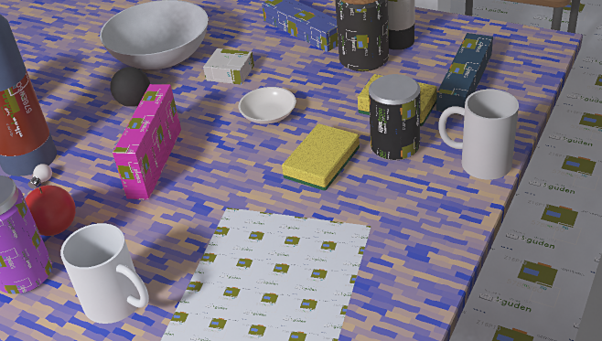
- For this image, determine the depth of the bowl near column 267, row 104. A rough figure will do.
- About 1.3 m.
- Under 1 m from the camera, pixel column 80, row 109?
- No.
- Range to the box near column 229, row 66? A rough figure will do.
- 1.3 m or so.
